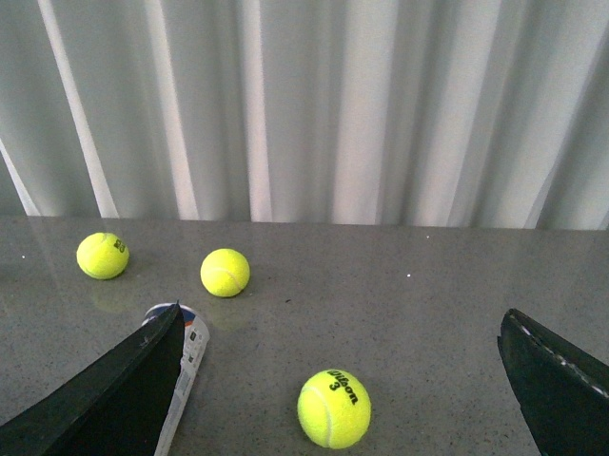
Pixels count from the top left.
**tell me up or down in the wrist image to point at the can**
down

**If the hand keeps moving straight where it points, how far until the fingertips are level with the can (cm)?**
23.7

**Vertical offset of the fuzzy yellow-green tennis ball at x=335, y=408 w.r.t. gripper axis, tool frame. Measure in cm. Positive means up.**
-22.5

**Is the fuzzy yellow-green tennis ball at x=335, y=408 positioned to the left or right of the gripper in this frame?**
right

